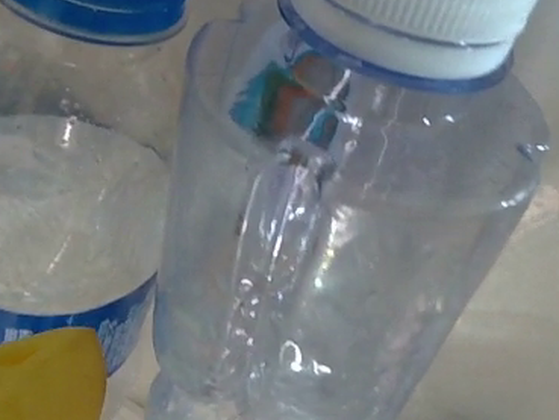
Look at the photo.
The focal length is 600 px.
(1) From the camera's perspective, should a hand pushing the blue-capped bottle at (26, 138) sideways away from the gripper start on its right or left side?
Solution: right
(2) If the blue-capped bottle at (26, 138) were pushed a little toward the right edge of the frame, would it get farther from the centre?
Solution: no
